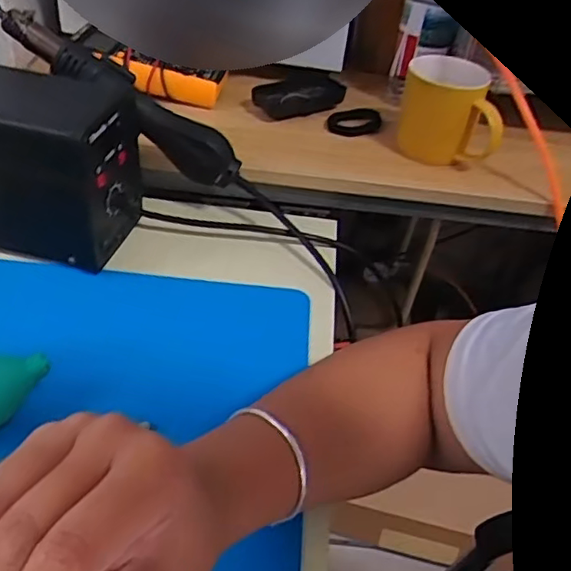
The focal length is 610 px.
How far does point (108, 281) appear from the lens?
1.754ft

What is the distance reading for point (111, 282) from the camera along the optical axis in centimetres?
53.5

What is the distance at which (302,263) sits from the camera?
562mm

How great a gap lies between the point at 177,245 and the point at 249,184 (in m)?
0.093

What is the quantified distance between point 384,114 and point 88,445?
0.603m

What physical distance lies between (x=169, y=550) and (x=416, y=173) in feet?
1.622

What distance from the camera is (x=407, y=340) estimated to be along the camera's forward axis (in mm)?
433

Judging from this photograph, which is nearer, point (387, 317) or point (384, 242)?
point (384, 242)

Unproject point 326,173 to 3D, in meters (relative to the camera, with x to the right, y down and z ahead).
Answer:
(0.042, -0.116, 0.622)

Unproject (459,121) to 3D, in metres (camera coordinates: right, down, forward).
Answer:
(0.178, -0.168, 0.621)

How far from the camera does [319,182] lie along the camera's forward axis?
61.9 cm

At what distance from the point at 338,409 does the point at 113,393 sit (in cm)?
18.8

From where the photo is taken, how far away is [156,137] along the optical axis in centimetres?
56.2

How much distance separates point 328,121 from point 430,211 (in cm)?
16.7

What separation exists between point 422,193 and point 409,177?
0.073 ft

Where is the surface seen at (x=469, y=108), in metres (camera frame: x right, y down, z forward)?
(0.186, -0.179, 0.614)

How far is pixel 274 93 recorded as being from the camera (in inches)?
27.71

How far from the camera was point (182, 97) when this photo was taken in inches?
27.31

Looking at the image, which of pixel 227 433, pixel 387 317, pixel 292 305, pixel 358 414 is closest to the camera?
pixel 227 433

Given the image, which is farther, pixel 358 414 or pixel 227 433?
pixel 358 414

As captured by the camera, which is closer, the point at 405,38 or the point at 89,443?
the point at 89,443

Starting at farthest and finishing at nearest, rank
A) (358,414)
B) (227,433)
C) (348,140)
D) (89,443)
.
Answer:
(348,140) > (358,414) > (227,433) > (89,443)

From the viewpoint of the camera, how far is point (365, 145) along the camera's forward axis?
64.7cm
